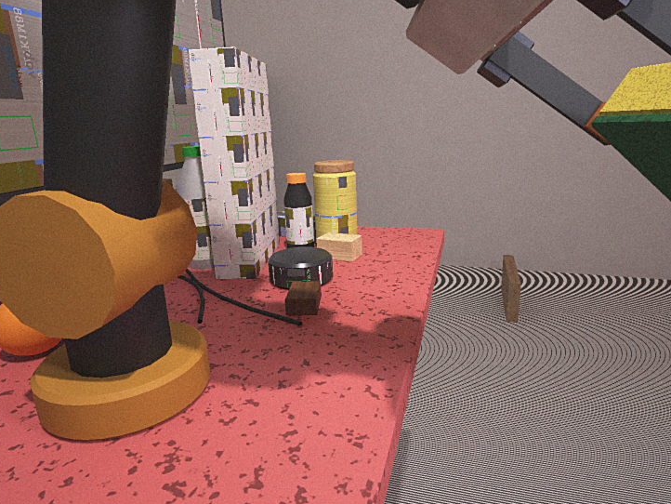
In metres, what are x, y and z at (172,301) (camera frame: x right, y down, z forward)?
(-0.199, 0.061, 0.545)

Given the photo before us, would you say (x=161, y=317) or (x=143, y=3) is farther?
(x=161, y=317)

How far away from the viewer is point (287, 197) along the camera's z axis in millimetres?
703

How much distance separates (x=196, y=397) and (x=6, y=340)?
0.20m

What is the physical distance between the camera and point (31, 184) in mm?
519

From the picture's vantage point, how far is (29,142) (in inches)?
20.27

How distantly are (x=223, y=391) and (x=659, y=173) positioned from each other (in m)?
0.33

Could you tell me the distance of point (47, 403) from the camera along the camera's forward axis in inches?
11.86

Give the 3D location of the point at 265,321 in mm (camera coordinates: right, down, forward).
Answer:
(-76, 74, 482)

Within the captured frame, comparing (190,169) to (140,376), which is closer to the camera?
(140,376)

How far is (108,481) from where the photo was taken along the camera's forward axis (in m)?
0.27

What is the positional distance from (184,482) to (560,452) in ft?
5.12

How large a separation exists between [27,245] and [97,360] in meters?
0.09

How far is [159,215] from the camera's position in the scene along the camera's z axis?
0.33 meters

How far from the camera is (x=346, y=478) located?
26.8 cm

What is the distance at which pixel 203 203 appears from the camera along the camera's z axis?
25.11 inches

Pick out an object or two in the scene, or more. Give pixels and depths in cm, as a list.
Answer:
- block (303, 298): 48.7 cm
- box (236, 159): 56.8 cm
- bottle (298, 212): 70.3 cm
